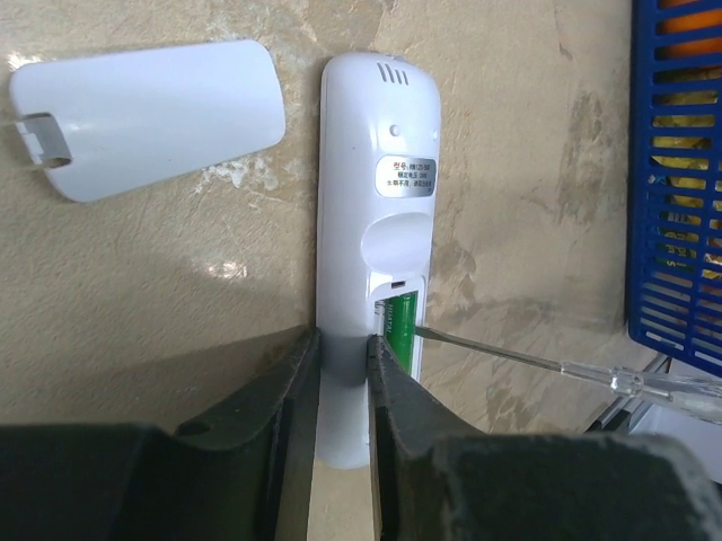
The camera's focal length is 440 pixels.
range to the white remote control near (377, 203) (m): 0.130
estimated depth of the point at (341, 508) (m): 0.185
camera range to the point at (350, 194) (m): 0.129
measured depth of the point at (301, 180) (m): 0.135
depth at the point at (394, 163) (m): 0.130
